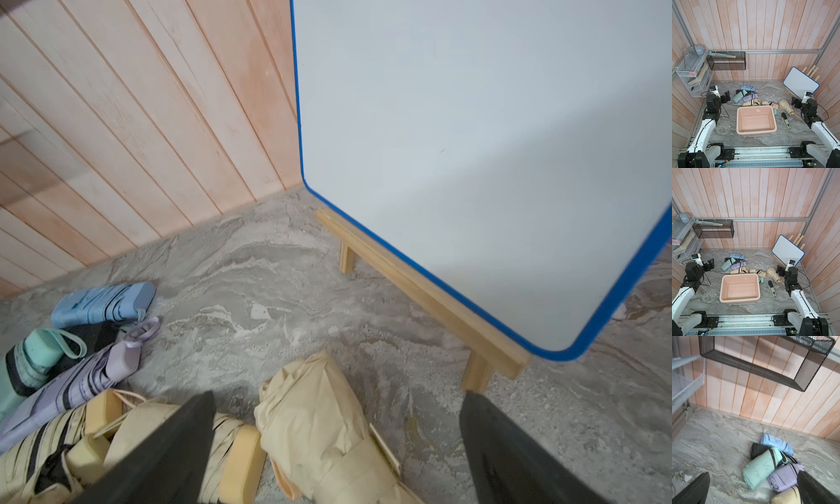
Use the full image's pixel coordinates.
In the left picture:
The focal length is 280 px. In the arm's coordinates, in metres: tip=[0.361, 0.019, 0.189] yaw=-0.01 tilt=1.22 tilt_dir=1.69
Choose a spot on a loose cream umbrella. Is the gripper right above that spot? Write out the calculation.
Loose cream umbrella: pixel (320, 419)
Spot straight below the gripper: (417, 472)
Offset right in the image ≈ -0.062 m
Offset up in the image ≈ 0.027 m
Image right, in the arm's axes = (cos(yaw), sin(yaw)) = (cos(-0.01), sin(-0.01)) = (1.000, -0.010)
Image up, in the arm's axes = (-sin(yaw), cos(yaw)) = (0.010, 1.000)
Move = offset right × image right + offset up × image up = -0.062 × (1.000, -0.010) + 0.027 × (0.010, 1.000) = (-0.062, 0.028) m
Target = tip + move = (0.361, 0.019) + (-0.062, 0.028) = (0.299, 0.047) m
Length of the move = √((-0.062)² + 0.028²) = 0.068 m
Lined up (within 0.02 m)? 0.068 ≥ 0.02, so no
